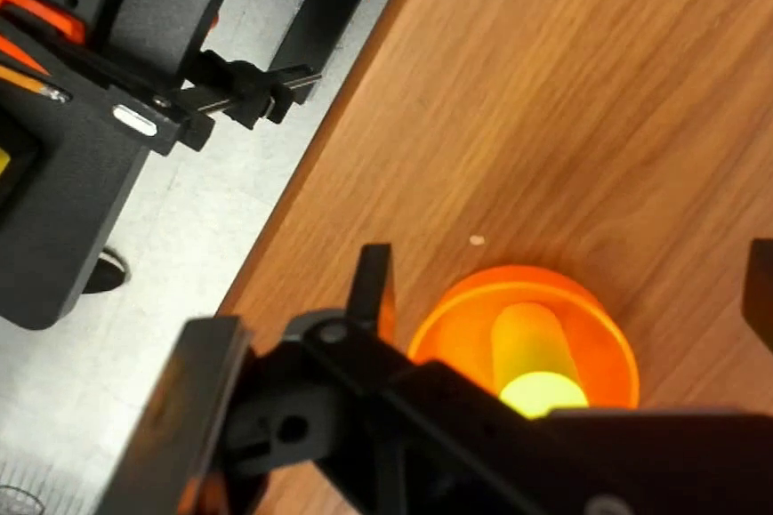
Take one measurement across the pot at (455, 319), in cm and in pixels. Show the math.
True size ≈ 8.5 cm
Edges: (443, 295), (639, 392)
Size in the image = √((639 − 443)² + (392 − 295)²) = 219 px
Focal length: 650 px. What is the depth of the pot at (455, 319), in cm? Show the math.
Depth = focal length × true size ÷ size in the image = 650 × 8.5 ÷ 219 = 25.2 cm
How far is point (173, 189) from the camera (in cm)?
114.5
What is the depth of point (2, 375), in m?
1.27
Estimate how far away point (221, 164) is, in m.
1.13
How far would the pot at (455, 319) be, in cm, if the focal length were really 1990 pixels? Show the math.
Depth = focal length × true size ÷ size in the image = 1990 × 8.5 ÷ 219 = 77.2 cm
